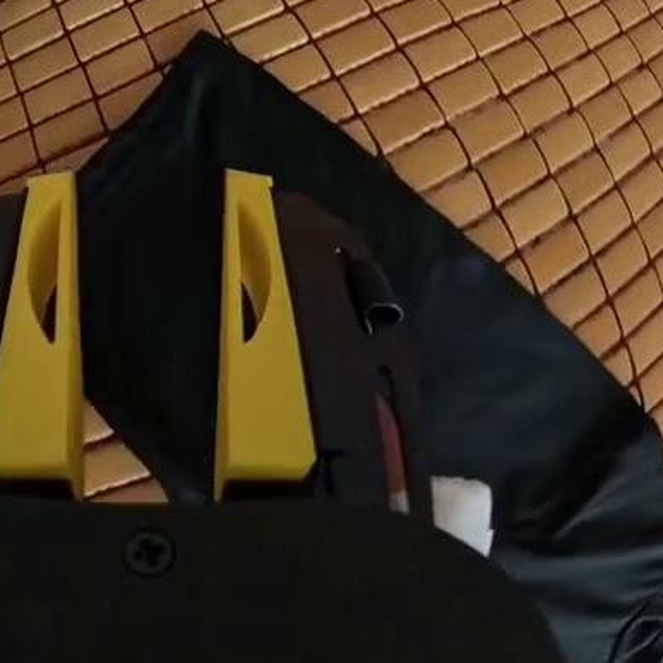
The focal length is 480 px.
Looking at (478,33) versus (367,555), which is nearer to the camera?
(367,555)

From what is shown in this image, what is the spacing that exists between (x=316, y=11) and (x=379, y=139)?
0.227 ft

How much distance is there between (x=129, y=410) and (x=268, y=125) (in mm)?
131

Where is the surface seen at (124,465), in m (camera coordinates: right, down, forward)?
(-0.079, 0.058, 0.185)

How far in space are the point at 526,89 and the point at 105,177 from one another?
7.89 inches

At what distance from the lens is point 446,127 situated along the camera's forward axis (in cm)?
20.2

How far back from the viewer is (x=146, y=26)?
179mm

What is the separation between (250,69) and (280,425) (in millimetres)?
172

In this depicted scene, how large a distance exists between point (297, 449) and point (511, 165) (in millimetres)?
183

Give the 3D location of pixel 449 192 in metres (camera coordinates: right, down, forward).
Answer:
(0.052, -0.055, 0.203)

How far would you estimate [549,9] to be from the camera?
8.32 inches

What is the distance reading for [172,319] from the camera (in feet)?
0.607

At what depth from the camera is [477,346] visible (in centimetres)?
20.8

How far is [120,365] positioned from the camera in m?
0.183

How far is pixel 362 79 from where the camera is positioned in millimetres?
196

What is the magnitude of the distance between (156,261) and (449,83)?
153 mm

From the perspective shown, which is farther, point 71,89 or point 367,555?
point 71,89

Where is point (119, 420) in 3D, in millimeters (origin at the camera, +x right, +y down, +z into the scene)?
(-82, 39, 184)

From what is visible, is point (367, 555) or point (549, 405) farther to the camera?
point (549, 405)

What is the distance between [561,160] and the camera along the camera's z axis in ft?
0.695

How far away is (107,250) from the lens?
18.0 cm
